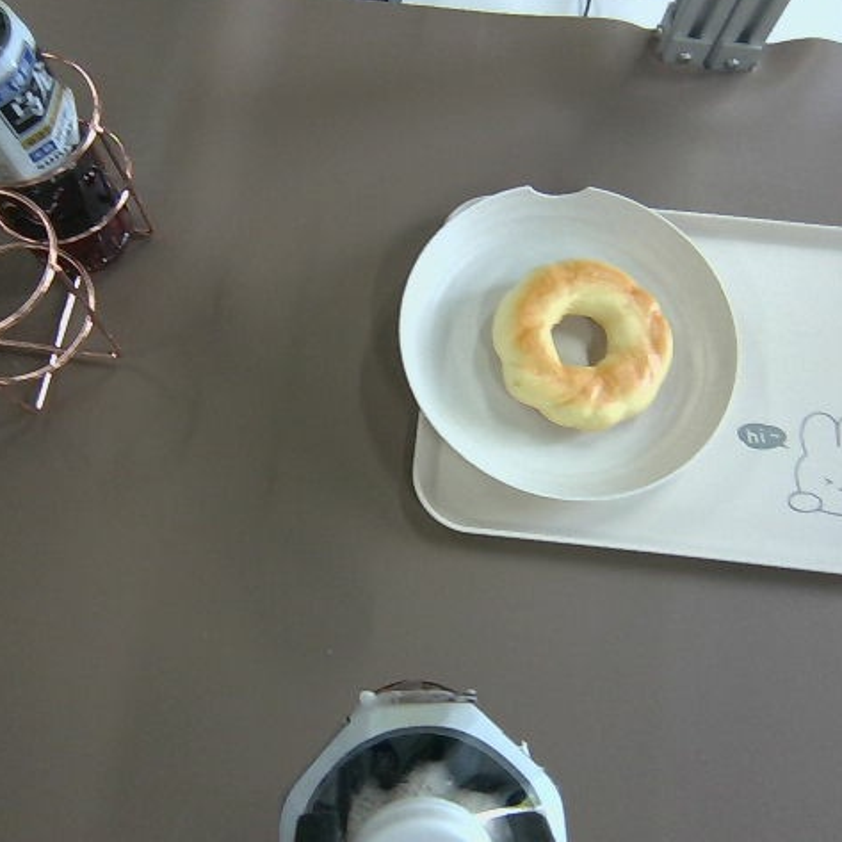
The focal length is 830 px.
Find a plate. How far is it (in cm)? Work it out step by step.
Position in the image: (511, 232)
Opposite edges: (401, 343), (736, 343)
Apparent size = 736 − 401 = 335 px
Physical size ≈ 19.9 cm
Distance = focal length × physical size ÷ apparent size = 830 × 19.9 ÷ 335 = 49.3 cm
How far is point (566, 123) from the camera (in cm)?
56.5
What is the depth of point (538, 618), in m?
0.463
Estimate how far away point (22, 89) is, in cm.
38.4
